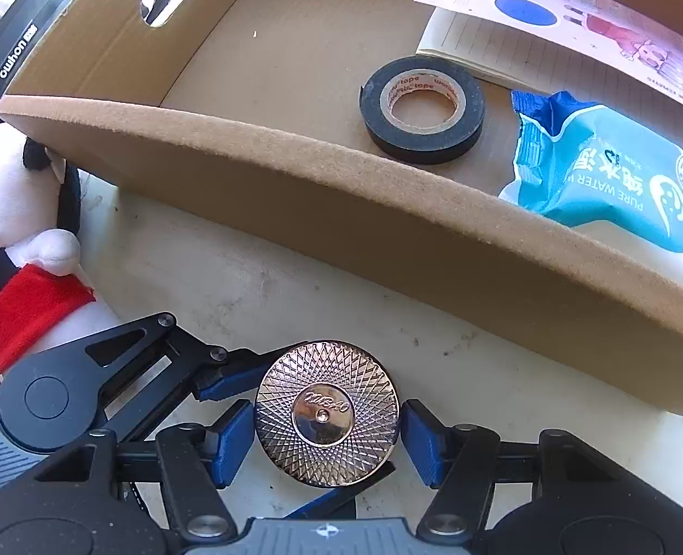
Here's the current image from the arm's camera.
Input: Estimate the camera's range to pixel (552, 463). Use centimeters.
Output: Roughly 7.0 centimeters from the viewpoint.
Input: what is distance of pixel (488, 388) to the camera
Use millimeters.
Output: 173 millimeters.
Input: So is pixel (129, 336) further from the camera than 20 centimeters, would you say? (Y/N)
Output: N
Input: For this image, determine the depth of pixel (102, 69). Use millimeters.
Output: It's 198 millimeters away.
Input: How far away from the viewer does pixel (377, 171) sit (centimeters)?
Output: Approximately 8.9 centimeters.
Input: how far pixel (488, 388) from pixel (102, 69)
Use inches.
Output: Around 11.1 inches, point to point.
